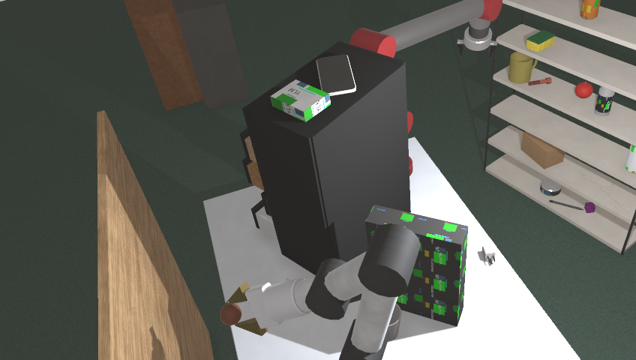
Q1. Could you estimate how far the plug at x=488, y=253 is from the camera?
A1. 143 centimeters

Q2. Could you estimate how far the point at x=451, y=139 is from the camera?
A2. 286 centimeters

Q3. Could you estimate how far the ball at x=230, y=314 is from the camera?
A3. 121 centimeters

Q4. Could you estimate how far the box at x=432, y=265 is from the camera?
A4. 121 centimeters

